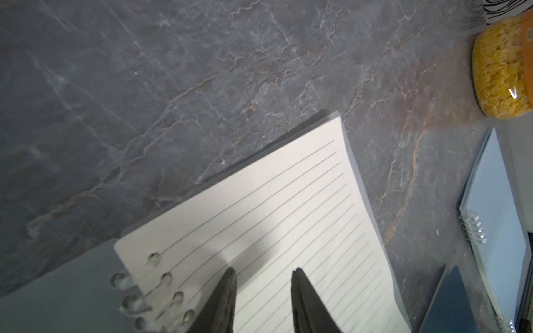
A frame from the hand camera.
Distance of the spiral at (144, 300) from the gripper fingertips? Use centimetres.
5.5 centimetres, roughly.
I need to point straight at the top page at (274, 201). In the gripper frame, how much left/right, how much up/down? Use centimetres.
Move the gripper 0.6 centimetres right and 2.1 centimetres up.
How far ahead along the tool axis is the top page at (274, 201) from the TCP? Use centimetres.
2.9 centimetres from the fingertips.
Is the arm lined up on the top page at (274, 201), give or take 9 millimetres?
no
